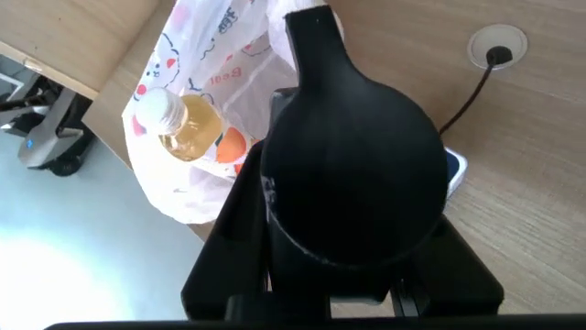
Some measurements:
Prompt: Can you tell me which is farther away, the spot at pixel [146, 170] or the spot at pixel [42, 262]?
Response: spot at pixel [42, 262]

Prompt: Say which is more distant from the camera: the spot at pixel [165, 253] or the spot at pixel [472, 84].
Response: spot at pixel [165, 253]

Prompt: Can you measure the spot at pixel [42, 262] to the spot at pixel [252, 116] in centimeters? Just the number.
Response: 165.6

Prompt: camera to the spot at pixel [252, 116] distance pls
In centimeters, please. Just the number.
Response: 42.8

